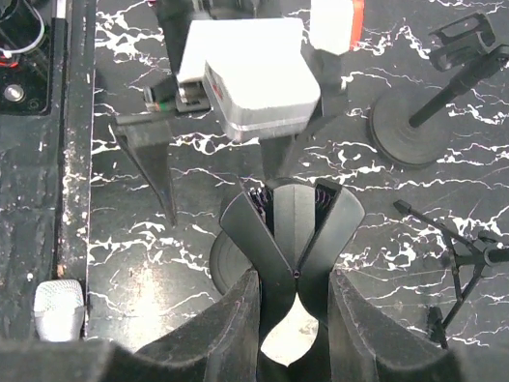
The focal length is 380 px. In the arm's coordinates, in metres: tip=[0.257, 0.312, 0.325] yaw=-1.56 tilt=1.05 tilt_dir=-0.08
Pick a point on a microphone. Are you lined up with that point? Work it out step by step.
Microphone: at (59, 299)
Going straight down, the gripper lands at: (295, 278)
Error right in the image ≈ -0.205 m
Error up in the image ≈ -0.011 m
Image right, in the arm's axes = (cos(yaw), sin(yaw)) = (cos(-1.56), sin(-1.56)) = (0.011, -1.000)
Image up, in the arm's axes = (-sin(yaw), cos(yaw)) = (1.000, 0.011)
Move = error right × image right + error up × image up = -0.205 × (0.011, -1.000) + (-0.011) × (1.000, 0.011) = (-0.013, 0.205) m
Goal = tip + move = (0.257, 0.312) + (-0.013, 0.205) = (0.244, 0.517) m
Length of the move = √((-0.013)² + 0.205²) = 0.205 m
Lined up (within 0.02 m)? 0.205 ≥ 0.02, so no
